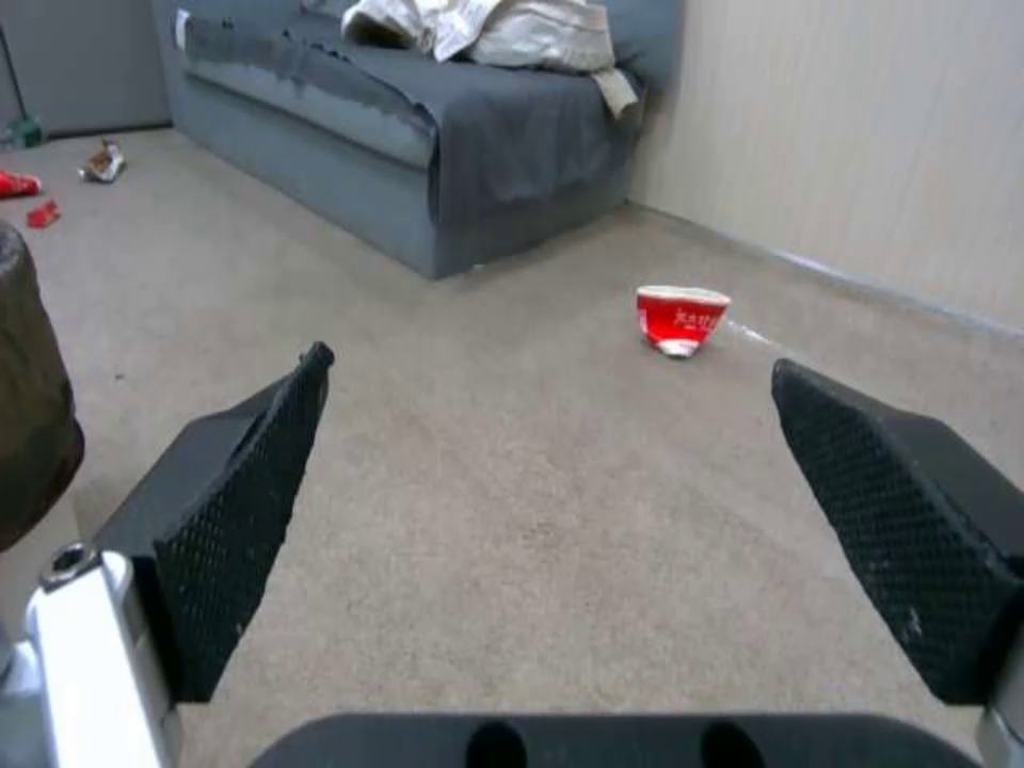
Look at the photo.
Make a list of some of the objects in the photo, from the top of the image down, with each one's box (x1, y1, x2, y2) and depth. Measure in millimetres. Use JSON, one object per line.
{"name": "gray sofa", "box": [153, 0, 642, 278], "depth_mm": 905}
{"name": "crumpled snack wrapper", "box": [79, 140, 126, 183], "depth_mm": 1369}
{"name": "red crumpled wrapper", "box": [27, 198, 61, 229], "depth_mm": 1136}
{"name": "red paper cup", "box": [637, 286, 731, 357], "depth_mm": 870}

